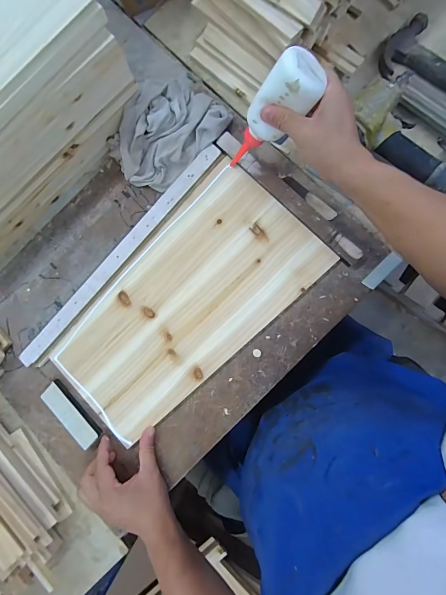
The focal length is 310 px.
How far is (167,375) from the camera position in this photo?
47.1cm

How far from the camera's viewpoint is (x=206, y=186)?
0.489 metres

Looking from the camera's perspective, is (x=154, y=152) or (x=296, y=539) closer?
(x=296, y=539)

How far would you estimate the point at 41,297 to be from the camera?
515 mm

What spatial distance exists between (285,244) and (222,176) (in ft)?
0.480

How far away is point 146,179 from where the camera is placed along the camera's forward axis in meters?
0.503

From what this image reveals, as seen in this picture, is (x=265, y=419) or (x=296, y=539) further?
(x=265, y=419)

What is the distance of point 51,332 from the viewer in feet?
1.618

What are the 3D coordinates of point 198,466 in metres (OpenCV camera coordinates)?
(-0.048, 0.332, 0.607)

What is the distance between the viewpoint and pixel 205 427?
1.536 feet

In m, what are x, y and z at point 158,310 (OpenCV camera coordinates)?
(-0.100, 0.020, 0.483)

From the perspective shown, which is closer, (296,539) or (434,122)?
(296,539)

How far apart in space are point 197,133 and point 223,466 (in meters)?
0.576

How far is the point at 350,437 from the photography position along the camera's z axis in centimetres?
32.0

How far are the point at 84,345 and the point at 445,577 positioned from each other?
474 mm

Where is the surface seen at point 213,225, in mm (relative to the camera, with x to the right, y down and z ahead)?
(-15, -113, 485)

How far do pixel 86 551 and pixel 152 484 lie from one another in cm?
16.9

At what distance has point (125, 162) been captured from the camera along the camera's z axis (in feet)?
1.621

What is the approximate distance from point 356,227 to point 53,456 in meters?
0.592

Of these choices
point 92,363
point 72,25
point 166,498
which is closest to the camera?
point 72,25

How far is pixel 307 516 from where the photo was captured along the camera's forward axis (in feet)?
0.968

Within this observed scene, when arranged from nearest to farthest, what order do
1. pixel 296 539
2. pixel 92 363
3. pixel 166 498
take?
pixel 296 539, pixel 166 498, pixel 92 363

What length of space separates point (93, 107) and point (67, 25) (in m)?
0.096
